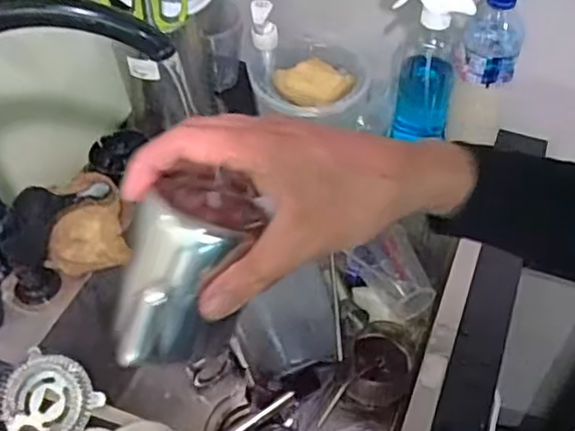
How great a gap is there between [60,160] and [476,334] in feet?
1.588

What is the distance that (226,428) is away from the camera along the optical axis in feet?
2.544

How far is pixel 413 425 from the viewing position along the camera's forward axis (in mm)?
579

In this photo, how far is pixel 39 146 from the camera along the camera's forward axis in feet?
2.357

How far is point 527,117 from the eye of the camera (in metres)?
0.774

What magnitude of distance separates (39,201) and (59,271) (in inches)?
2.82

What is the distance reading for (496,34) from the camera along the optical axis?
0.680 meters

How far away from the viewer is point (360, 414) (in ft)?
2.553

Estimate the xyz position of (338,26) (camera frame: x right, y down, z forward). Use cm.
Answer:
(6.8, -23.4, 78.9)

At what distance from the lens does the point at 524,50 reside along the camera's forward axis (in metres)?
0.690

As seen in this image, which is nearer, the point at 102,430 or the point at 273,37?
the point at 102,430

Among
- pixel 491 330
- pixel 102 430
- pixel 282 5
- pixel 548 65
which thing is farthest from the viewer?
pixel 282 5

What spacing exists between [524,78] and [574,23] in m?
0.089

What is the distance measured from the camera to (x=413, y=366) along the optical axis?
0.767m

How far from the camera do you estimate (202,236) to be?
34.4 cm

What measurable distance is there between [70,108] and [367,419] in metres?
0.493

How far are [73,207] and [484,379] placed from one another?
17.29 inches

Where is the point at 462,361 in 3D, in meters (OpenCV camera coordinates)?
(0.174, 0.142, 0.607)

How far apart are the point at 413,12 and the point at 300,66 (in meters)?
0.153

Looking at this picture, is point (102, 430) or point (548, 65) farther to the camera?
point (548, 65)

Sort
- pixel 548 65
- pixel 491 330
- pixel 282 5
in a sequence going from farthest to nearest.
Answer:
pixel 282 5, pixel 548 65, pixel 491 330

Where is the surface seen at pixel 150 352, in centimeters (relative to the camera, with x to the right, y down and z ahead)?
(-7.2, 7.5, 37.2)
